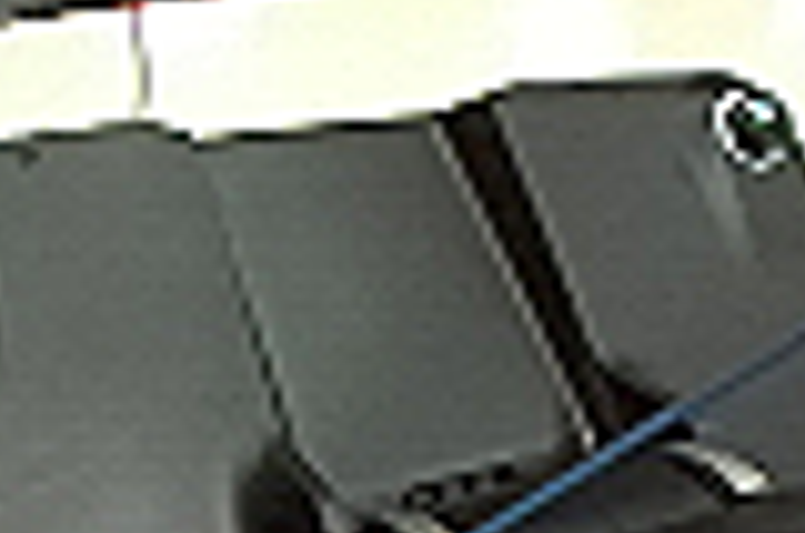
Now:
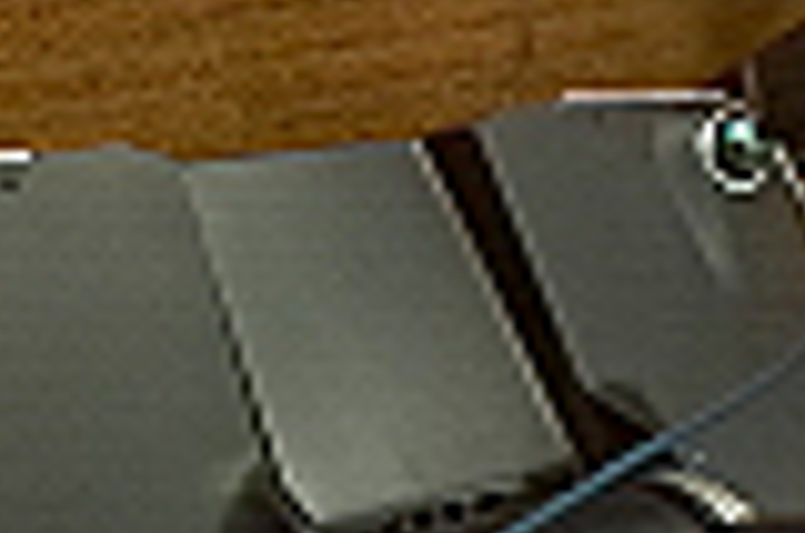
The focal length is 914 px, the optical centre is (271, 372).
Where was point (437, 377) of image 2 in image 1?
[454, 353]
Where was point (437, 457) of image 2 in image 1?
[454, 430]
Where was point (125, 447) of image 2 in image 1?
[144, 419]
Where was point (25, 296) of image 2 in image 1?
[45, 270]
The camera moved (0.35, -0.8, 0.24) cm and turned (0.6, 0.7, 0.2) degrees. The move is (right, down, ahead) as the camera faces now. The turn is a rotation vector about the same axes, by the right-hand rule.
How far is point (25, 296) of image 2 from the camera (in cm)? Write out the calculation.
Same point in image 1: (45, 270)
Lens distortion: small
With the camera's turn undone = (45, 270) rotated by (-0.6, -0.7, -0.2) degrees = (33, 280)
Parallax in y = 280 − 296 = -16 px
Pixels from centre = 280 − 372 = -92 px
Depth = (focal length × move down − pixels from centre × move ahead) / parallax = (914 × (-0.8) − (-92) × 0.24) / (-16) = (-731.2 − (-22.08)) / (-16) = -709.12 / (-16) = 44.3 cm
